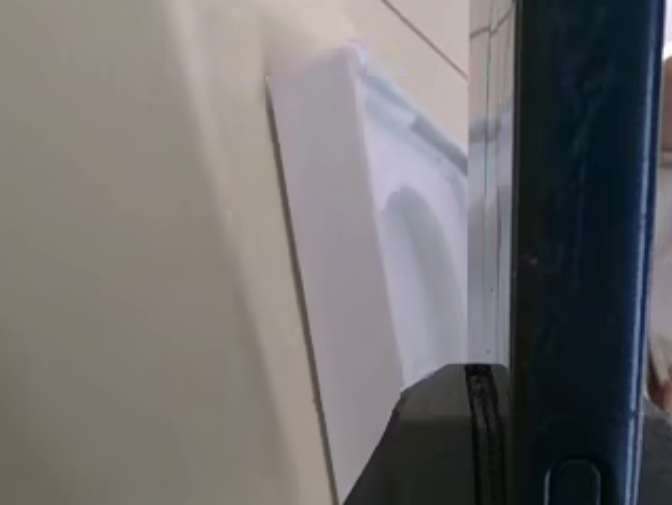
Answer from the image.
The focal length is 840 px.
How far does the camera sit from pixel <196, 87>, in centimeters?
18.3 cm
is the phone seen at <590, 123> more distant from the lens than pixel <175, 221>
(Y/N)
N
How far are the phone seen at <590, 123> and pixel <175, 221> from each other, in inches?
4.6 in
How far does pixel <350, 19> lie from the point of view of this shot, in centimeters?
27.7 cm
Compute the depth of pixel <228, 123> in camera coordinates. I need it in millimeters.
190 mm
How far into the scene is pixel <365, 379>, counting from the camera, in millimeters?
209 mm
